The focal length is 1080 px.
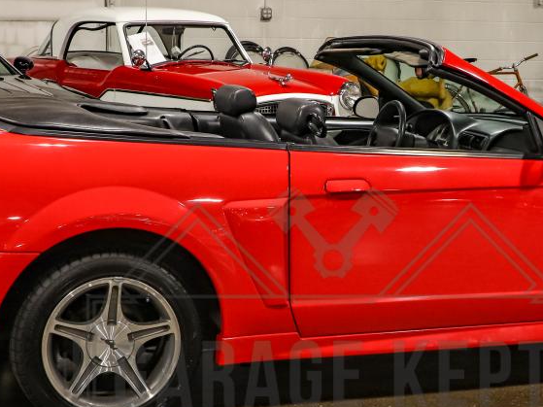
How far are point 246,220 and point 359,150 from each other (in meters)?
0.49

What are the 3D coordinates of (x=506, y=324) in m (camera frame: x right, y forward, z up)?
(0.87, 3.93, -0.45)

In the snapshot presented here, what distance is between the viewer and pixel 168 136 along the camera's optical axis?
373cm

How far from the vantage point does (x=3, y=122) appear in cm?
368

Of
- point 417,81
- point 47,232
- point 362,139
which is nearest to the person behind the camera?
point 47,232

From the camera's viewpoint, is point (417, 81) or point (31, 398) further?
point (417, 81)

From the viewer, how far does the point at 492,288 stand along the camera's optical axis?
152 inches

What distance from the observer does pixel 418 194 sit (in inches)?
148

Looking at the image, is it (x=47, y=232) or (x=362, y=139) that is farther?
(x=362, y=139)

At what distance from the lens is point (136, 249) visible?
11.8 ft

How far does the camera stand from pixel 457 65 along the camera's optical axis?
3.95m

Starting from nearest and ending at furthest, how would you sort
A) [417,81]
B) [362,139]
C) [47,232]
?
[47,232]
[362,139]
[417,81]

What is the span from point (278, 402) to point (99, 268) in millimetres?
926

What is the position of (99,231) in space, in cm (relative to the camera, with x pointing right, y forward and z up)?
(-56, 357, -9)

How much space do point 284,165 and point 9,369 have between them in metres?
1.52

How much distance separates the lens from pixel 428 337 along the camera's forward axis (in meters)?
3.85

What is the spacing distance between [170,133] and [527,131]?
4.33 feet

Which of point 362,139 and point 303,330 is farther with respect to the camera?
point 362,139

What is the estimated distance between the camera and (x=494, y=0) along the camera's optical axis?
13.9m

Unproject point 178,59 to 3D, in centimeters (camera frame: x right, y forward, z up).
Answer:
(-77, 907, 118)

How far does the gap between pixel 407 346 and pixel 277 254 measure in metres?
0.60

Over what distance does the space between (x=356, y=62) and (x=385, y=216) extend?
104 centimetres

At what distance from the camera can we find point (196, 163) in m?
3.64
